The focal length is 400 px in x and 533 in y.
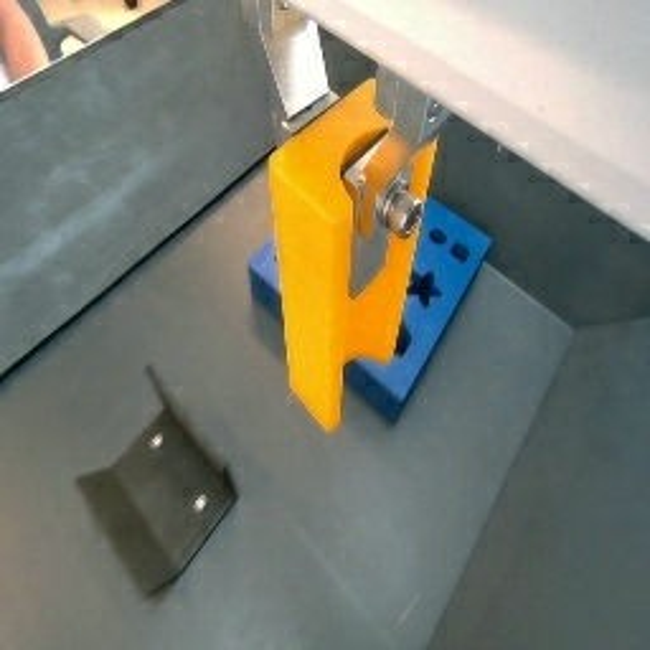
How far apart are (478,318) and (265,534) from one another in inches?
13.37

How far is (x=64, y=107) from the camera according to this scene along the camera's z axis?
507 mm

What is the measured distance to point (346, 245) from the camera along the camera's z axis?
0.401 feet

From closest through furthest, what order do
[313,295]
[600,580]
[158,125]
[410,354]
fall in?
[313,295]
[600,580]
[410,354]
[158,125]

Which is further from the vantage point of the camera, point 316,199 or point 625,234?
point 625,234

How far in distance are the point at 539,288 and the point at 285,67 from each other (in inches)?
20.35

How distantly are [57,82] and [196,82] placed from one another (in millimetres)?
182

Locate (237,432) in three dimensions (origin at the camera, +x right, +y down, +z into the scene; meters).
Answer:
(-0.092, 0.093, 0.453)

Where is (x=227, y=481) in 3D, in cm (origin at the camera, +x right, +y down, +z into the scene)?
(-8.7, 11.3, 38.1)

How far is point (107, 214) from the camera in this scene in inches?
20.85

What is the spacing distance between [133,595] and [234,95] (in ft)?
1.749

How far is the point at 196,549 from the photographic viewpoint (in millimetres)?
393

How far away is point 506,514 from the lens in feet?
1.320

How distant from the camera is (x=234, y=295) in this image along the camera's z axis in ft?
1.760

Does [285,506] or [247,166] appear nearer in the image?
[285,506]

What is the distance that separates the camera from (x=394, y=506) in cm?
42.1

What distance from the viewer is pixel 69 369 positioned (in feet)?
1.580

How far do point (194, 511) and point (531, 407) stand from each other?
1.303 ft

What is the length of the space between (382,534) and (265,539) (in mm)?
120

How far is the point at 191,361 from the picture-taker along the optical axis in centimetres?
49.1

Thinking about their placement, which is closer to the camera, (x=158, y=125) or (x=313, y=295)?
(x=313, y=295)

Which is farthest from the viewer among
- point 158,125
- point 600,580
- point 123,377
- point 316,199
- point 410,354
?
point 158,125

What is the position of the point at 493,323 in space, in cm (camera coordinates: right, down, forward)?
(23.4, -0.1, 52.5)
